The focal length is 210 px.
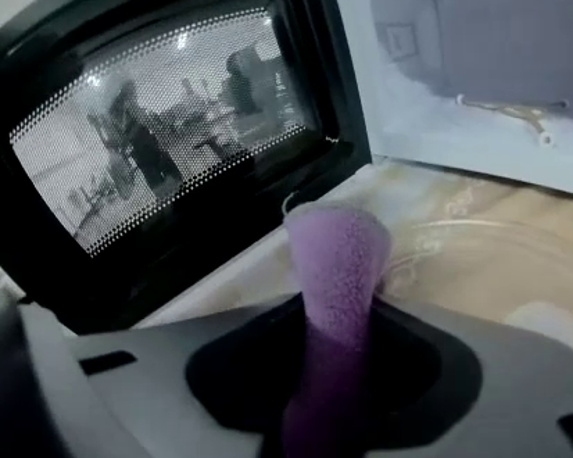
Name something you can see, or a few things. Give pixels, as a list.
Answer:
- roller ring (507, 107)
- cloth (336, 260)
- plate (541, 260)

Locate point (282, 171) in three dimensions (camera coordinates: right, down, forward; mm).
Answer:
(-4, -48, 173)

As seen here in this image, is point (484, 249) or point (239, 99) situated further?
point (239, 99)

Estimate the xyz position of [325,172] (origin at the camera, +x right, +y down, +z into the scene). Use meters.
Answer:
(0.035, -0.052, 0.184)

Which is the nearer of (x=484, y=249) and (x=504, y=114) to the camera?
(x=484, y=249)

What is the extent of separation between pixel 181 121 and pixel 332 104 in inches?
4.86

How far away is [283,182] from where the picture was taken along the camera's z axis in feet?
0.57

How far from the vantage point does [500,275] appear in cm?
8.6

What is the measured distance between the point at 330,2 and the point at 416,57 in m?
0.20

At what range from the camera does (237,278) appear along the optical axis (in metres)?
0.18

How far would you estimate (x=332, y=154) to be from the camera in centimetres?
18.0

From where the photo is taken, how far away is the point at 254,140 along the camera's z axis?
0.16 metres

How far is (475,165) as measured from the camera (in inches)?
5.15

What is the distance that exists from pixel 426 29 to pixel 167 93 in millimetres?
365

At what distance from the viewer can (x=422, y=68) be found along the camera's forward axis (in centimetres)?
20.9

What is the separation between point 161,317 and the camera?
17.1 cm

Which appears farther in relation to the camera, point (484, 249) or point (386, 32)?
point (386, 32)
